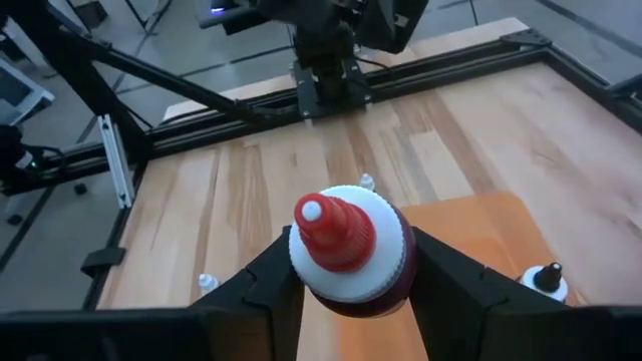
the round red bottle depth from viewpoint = 8 cm
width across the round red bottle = 3 cm
